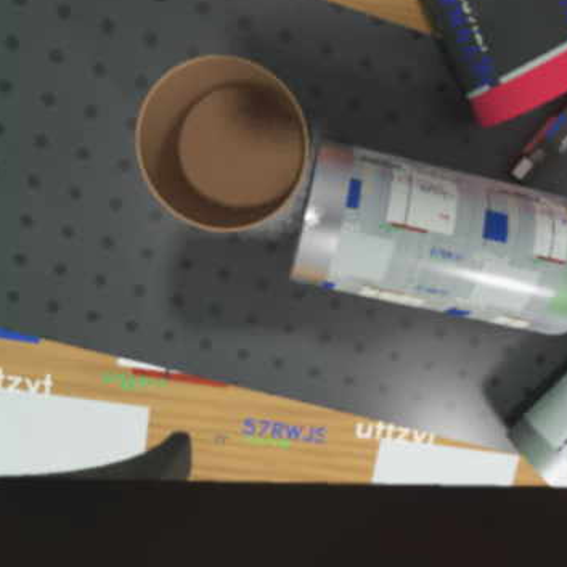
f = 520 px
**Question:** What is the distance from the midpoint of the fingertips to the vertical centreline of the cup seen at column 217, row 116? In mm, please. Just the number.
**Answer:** 93

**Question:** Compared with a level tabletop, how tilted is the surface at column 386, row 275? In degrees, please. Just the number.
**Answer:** 32

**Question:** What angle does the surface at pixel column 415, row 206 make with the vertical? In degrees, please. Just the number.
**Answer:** 65

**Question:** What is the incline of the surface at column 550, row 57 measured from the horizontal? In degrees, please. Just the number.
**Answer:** 8

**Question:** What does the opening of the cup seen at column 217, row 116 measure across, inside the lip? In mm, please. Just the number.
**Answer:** 65

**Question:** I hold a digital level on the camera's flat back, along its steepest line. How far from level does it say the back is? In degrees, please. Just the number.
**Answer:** 13

